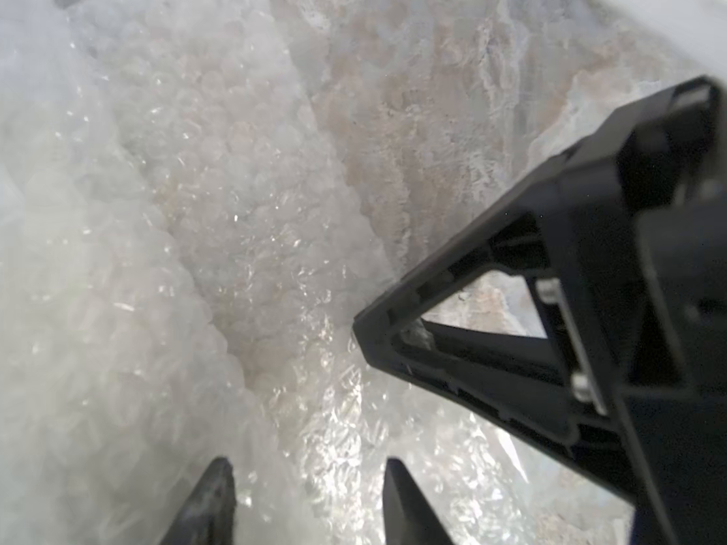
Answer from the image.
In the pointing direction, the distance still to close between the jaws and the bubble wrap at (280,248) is 7.2 cm.
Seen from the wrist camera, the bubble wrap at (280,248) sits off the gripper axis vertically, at 1.2 cm up.
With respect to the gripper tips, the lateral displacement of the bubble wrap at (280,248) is 1.0 cm to the left.
